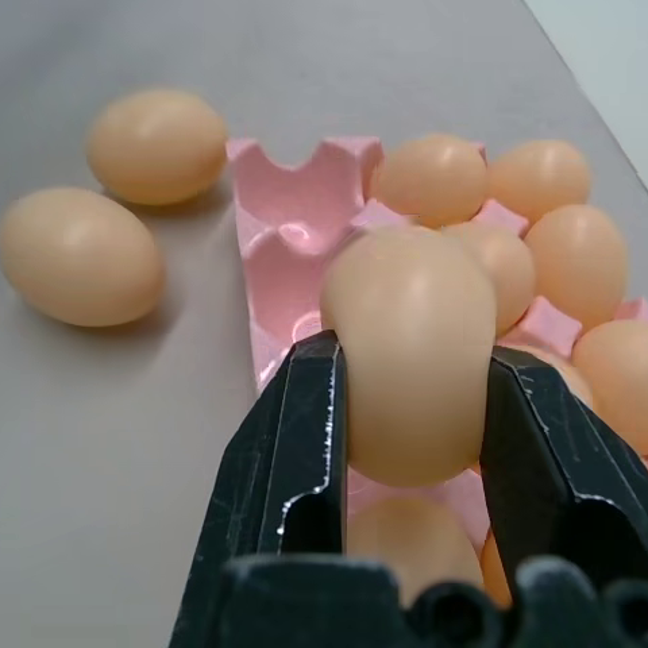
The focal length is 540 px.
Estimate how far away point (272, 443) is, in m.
0.065
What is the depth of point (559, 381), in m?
0.076
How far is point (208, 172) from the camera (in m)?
0.195
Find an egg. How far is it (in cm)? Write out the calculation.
Pixel: (77, 255)
Endpoints: (81, 189), (81, 324)
Size in the image = 324 - 189 = 135 px
True size: about 4.1 cm
Distance from the camera = focal length * true size / size in the image = 540 * 4.1 / 135 = 16.4 cm
